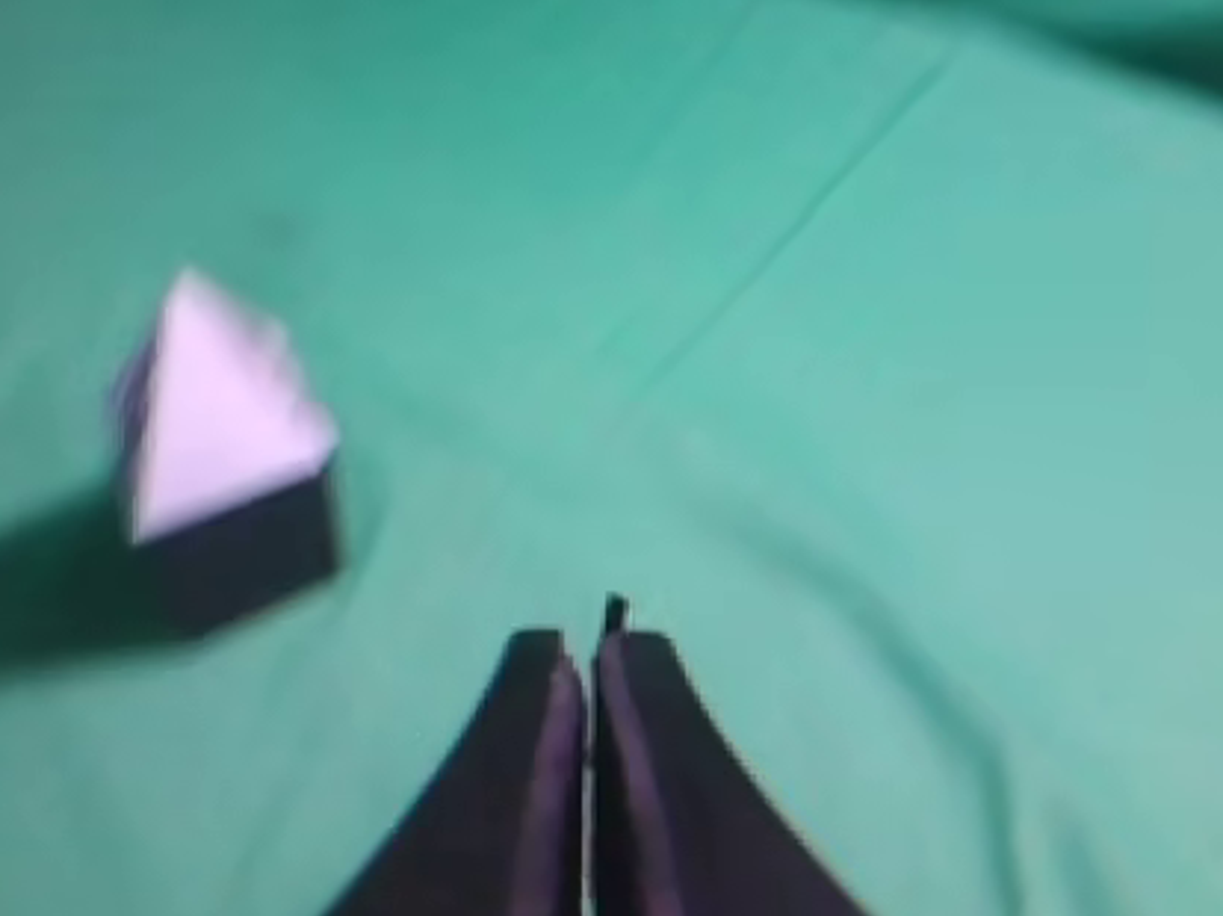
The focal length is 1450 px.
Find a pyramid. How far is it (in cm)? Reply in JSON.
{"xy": [223, 435], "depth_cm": 43.5}
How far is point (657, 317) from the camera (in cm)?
59.4
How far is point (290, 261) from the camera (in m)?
0.626
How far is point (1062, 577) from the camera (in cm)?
48.8
